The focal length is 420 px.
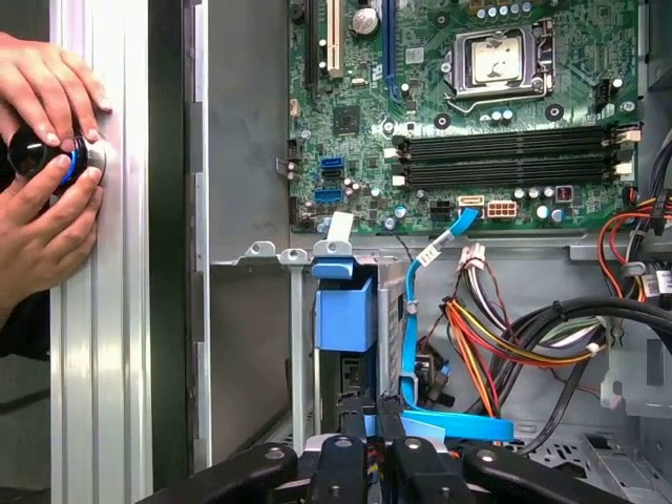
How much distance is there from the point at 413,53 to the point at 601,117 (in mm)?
139

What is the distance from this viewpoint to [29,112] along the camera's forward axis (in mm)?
358

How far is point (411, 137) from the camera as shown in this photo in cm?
31.2

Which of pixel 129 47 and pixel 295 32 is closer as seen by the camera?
pixel 295 32

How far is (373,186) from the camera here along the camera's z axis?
0.320 metres

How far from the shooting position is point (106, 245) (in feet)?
1.341

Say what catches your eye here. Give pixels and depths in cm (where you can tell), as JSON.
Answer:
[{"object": "blue rail", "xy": [344, 314], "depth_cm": 18.2}, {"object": "blue cable", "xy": [412, 314]}]

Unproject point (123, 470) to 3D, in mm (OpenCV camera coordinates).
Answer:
(-211, 212, 407)

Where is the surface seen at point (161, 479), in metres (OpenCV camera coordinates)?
(-0.080, 0.102, 0.189)

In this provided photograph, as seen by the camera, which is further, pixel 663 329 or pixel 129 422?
pixel 129 422

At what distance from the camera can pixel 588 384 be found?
0.291 metres

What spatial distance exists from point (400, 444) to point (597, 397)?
243 millimetres

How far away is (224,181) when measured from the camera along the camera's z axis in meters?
0.248

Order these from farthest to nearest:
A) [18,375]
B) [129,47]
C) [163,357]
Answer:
[18,375] → [129,47] → [163,357]

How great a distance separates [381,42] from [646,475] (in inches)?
13.46

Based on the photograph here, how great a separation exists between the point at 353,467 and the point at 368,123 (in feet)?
0.888

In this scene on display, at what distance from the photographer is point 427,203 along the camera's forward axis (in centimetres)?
30.8

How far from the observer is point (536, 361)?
234 millimetres
